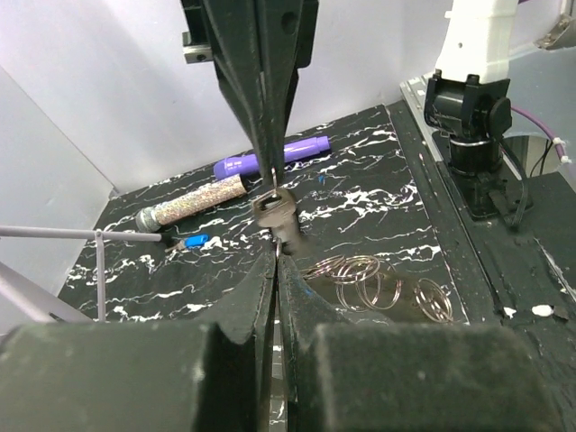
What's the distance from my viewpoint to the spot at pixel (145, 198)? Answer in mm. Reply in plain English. From the viewpoint of this photo, the spot at pixel (145, 198) is 825 mm away.
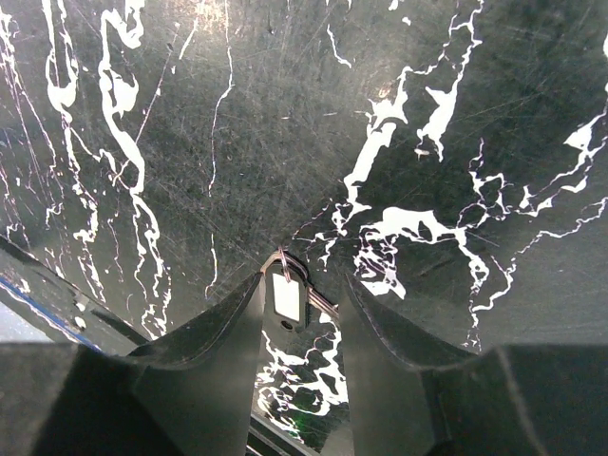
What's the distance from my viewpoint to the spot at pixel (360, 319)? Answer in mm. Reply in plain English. From the viewpoint of this photo, the spot at pixel (360, 319) is 95 mm away.
